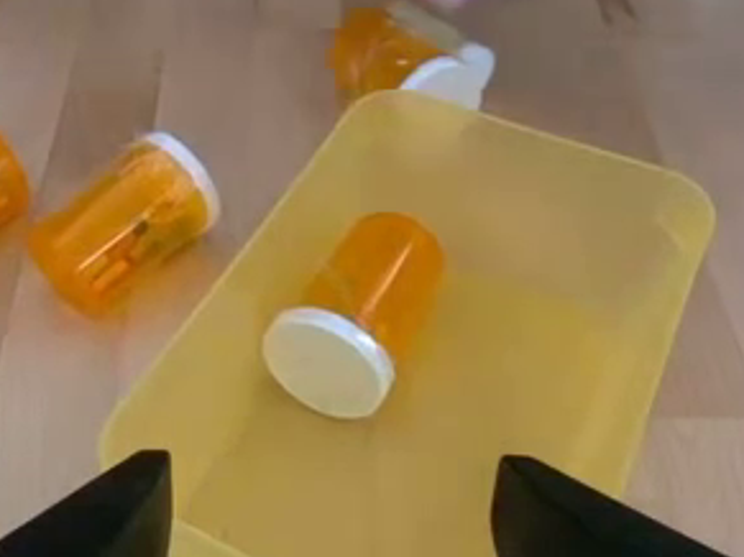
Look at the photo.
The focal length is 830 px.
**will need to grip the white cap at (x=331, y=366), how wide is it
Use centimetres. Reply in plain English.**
About 4.4 cm, judging by the image.

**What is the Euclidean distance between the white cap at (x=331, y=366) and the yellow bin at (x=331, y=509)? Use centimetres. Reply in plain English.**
I'd say 4.8 cm.

